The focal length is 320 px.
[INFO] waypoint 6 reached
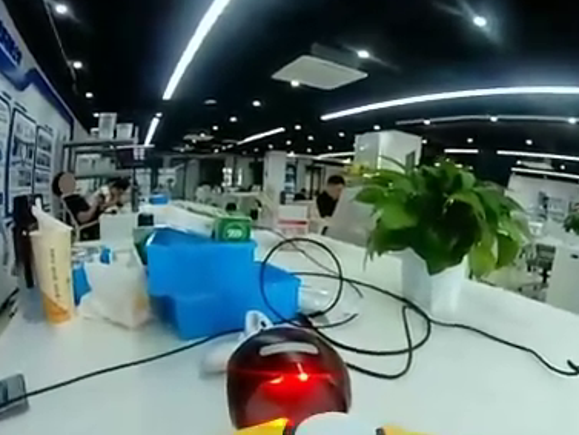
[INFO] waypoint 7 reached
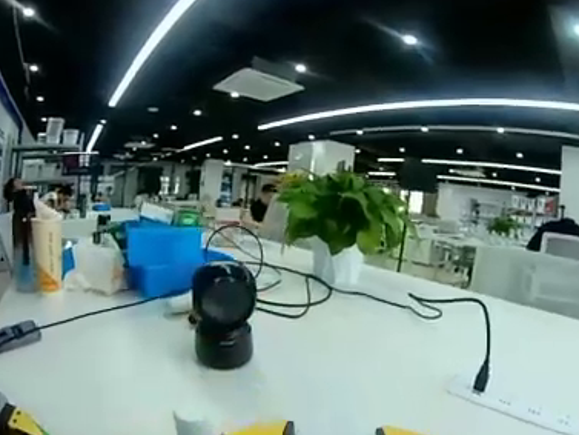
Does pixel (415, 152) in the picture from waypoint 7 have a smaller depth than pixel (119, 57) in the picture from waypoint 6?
No
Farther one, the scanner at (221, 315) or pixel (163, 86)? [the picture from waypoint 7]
pixel (163, 86)
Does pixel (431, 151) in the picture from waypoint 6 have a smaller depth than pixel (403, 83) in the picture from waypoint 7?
No
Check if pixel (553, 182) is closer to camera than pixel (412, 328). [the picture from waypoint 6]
No
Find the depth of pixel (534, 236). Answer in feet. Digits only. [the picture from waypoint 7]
7.0
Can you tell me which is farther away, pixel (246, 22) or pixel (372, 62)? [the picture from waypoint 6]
pixel (372, 62)
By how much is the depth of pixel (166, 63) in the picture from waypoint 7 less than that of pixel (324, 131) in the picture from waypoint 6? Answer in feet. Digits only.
5.7
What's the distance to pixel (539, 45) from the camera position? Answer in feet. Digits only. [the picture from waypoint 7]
6.8
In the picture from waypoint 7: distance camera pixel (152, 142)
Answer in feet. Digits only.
19.8
